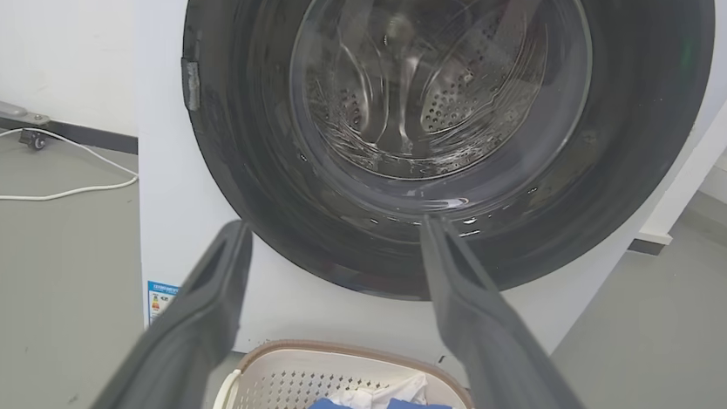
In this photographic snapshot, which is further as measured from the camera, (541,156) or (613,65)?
(541,156)

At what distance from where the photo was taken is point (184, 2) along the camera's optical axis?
0.389 meters

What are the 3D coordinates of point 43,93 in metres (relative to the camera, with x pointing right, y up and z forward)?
(-0.800, 0.277, 1.025)

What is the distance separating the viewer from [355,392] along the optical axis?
1.873ft

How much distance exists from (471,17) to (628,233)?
32.6 centimetres

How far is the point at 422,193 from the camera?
1.754ft

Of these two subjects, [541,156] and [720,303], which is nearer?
[541,156]

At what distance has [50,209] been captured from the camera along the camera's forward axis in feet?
2.833

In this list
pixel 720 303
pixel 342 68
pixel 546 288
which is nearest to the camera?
pixel 342 68

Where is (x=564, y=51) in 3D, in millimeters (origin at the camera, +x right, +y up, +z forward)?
(201, 154, 428)

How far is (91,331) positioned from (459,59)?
0.665m

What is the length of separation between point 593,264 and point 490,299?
0.558m

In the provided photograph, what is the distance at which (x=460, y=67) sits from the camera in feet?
1.540

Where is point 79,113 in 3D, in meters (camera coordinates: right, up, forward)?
(-0.723, 0.231, 1.055)

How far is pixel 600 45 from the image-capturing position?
395 mm

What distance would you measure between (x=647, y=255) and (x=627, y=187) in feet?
3.399

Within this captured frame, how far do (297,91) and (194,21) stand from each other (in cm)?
12.3

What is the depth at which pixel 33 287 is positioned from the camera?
2.274ft

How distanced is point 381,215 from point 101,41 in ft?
2.846

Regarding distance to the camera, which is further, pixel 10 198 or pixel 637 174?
pixel 10 198

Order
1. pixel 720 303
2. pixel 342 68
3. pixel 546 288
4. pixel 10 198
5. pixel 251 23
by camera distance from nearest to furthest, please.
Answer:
pixel 251 23 → pixel 342 68 → pixel 546 288 → pixel 10 198 → pixel 720 303

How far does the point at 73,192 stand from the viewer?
3.037 feet

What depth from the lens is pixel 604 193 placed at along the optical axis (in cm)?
45.4
